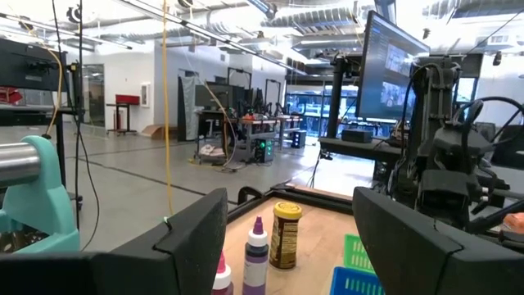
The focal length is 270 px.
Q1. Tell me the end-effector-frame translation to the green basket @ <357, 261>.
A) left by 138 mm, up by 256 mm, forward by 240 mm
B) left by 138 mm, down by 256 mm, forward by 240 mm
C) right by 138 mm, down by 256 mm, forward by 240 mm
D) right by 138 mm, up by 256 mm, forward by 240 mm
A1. C)

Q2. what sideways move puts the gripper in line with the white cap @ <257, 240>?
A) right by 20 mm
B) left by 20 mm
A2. B)

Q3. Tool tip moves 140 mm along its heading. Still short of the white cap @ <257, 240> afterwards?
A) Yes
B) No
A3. A)

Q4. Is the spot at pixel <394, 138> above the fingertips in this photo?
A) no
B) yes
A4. B)

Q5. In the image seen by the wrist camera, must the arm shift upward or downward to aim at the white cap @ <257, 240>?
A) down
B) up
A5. A)

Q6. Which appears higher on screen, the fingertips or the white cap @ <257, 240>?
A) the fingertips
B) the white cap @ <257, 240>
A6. A)

